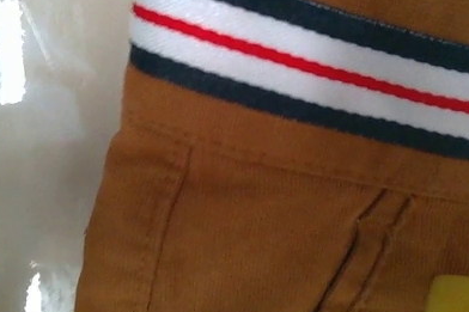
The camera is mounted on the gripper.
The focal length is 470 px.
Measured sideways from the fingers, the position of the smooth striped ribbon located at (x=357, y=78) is 3 centimeters to the right.
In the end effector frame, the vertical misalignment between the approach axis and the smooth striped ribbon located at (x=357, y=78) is 4 centimeters up.
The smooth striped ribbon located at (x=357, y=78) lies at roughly 9 centimeters from the camera.
